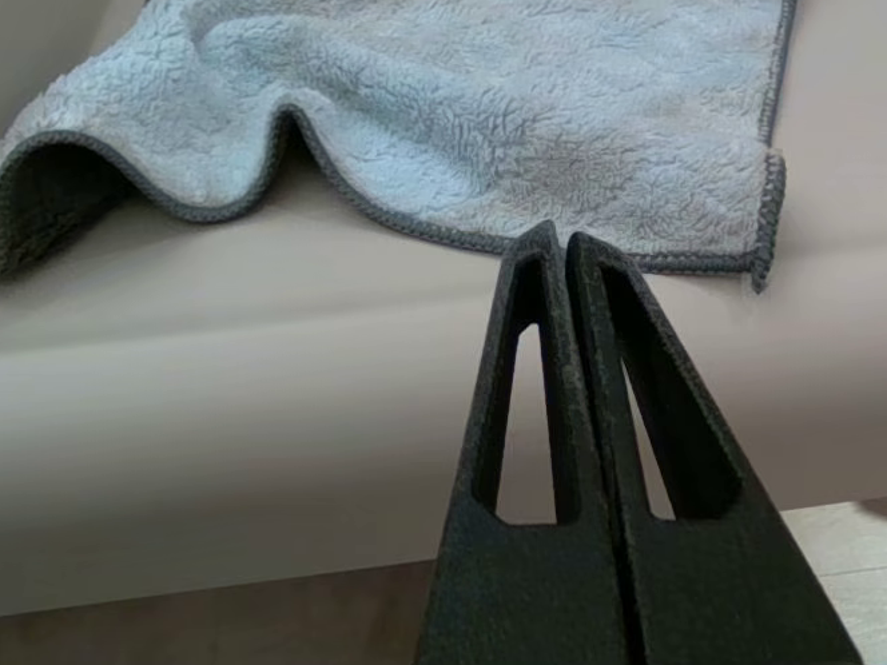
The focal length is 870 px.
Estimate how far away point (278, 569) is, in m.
0.227
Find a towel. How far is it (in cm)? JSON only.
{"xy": [484, 124], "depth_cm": 24.4}
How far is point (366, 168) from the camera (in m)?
0.249
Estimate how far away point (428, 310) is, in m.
0.217
